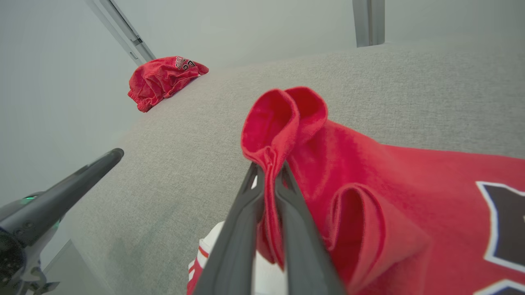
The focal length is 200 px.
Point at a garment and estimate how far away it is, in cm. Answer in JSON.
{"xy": [161, 77], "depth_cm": 52.7}
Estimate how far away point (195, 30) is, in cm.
81.7
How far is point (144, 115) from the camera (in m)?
0.550
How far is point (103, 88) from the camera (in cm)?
86.8
